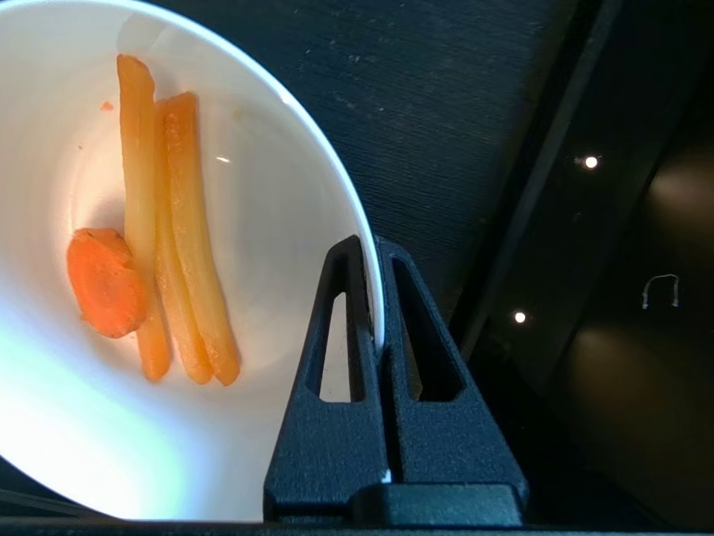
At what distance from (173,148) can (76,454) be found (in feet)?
0.310

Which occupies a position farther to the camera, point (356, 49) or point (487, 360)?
point (487, 360)

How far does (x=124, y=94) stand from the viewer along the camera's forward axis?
123 mm

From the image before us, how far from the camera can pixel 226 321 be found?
15.5 centimetres

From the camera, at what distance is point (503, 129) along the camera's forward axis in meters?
0.142

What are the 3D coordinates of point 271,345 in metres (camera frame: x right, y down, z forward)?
(-0.029, 0.026, 0.161)

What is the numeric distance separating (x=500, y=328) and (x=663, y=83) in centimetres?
8.9

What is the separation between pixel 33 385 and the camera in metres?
0.137

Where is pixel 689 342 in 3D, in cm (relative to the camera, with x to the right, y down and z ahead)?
(11.6, 2.6, 17.1)

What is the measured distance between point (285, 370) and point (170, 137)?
0.272 feet

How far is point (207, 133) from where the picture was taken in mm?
137

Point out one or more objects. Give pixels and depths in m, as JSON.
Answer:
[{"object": "scraps", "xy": [165, 246], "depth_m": 0.143}, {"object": "dish", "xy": [1, 358], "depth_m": 0.133}]

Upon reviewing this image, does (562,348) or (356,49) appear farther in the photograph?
(562,348)

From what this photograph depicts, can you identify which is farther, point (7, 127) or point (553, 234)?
point (553, 234)

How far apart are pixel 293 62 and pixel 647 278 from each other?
0.134 meters

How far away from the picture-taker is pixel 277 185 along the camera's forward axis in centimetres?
14.0

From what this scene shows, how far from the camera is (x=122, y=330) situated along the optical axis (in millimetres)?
146

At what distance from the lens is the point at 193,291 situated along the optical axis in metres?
0.148
